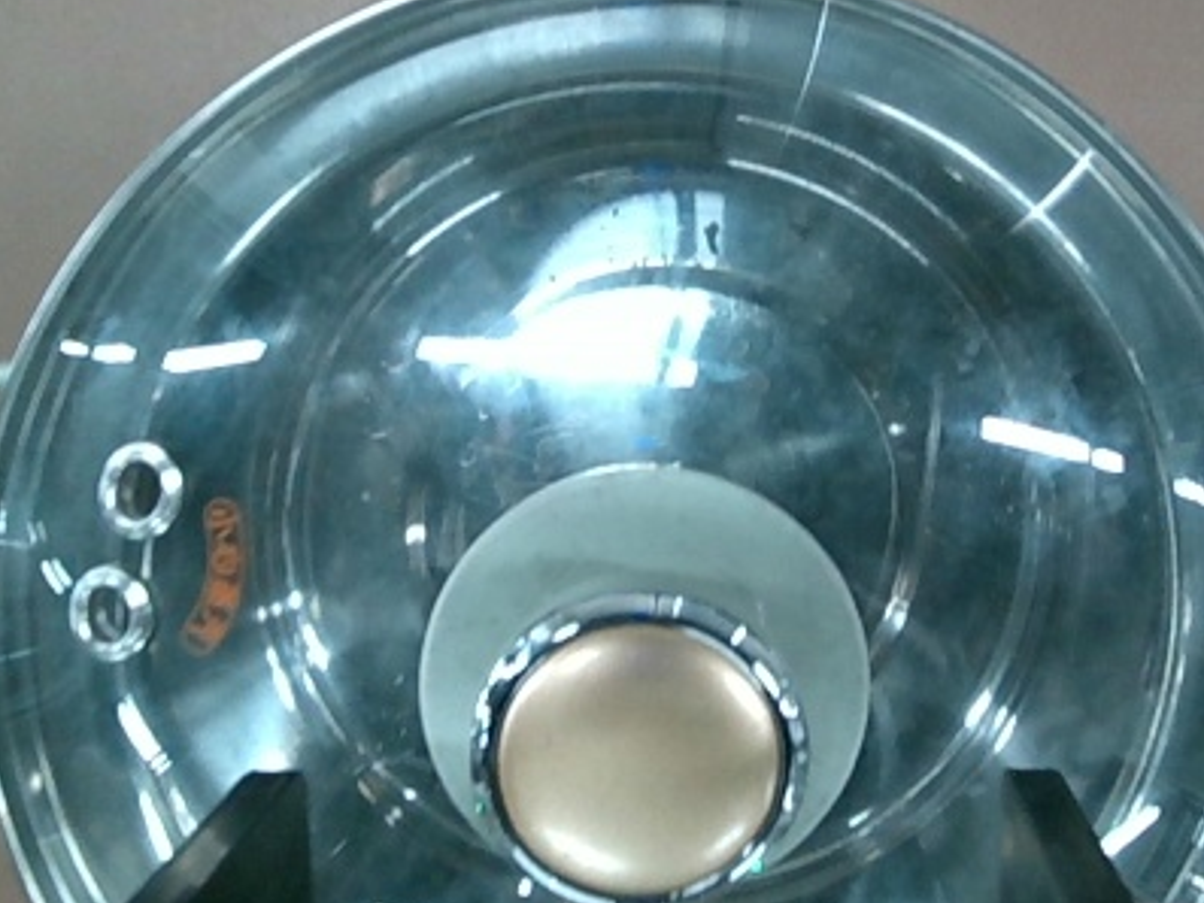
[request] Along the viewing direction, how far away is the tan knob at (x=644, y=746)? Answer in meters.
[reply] The camera is 0.155 meters from the tan knob at (x=644, y=746).
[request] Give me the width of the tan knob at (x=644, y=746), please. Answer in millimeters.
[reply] About 38 millimeters.
